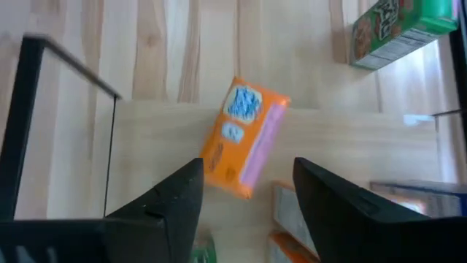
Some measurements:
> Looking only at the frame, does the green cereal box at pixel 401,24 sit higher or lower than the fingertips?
Higher.
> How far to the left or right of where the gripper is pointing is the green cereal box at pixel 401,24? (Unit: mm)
Right: 179 mm.
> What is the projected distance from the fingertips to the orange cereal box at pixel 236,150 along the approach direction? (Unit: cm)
~3.7 cm.
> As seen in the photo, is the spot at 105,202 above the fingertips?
No.
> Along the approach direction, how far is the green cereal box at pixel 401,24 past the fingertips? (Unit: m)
~0.193 m.
